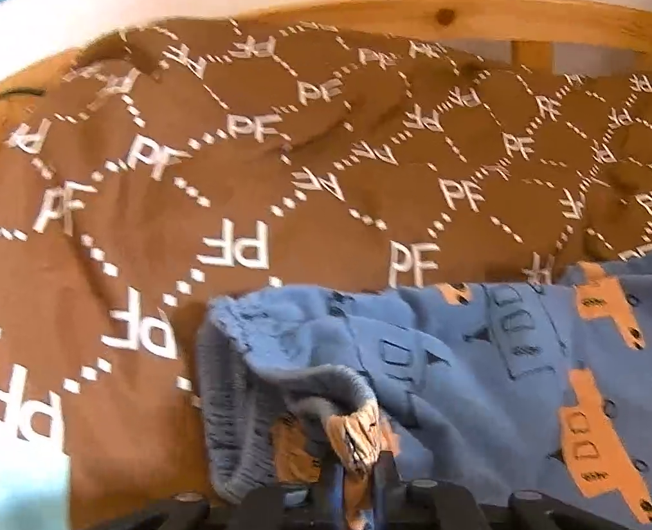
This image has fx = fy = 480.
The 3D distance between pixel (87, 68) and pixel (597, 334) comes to 42.1 cm.
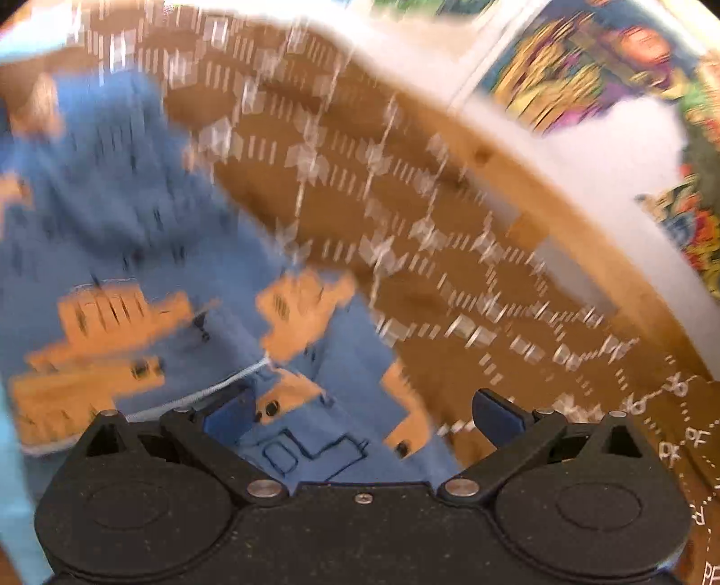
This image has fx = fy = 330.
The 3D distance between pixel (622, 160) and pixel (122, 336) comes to 57.7 cm.
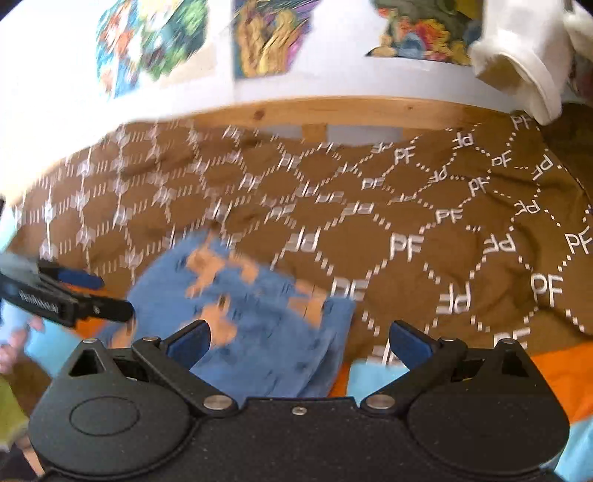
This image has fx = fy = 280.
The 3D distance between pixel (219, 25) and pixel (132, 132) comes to 32.1 cm.
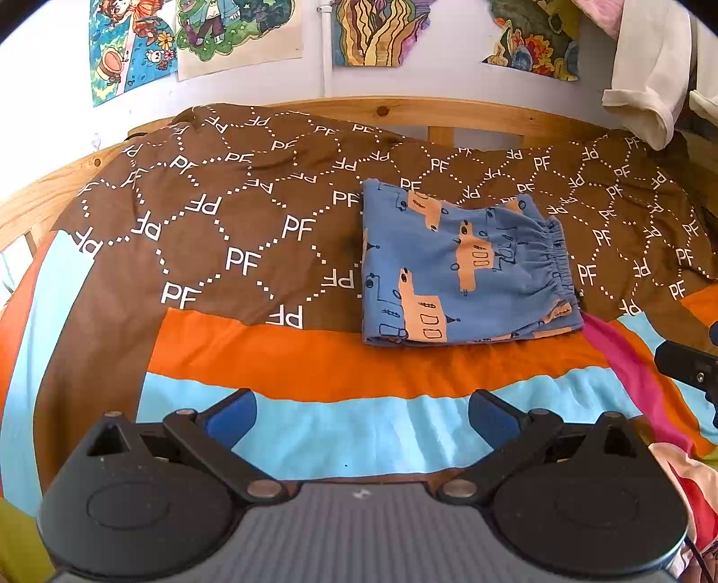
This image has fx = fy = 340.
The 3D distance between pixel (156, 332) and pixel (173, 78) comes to 59.4 cm.
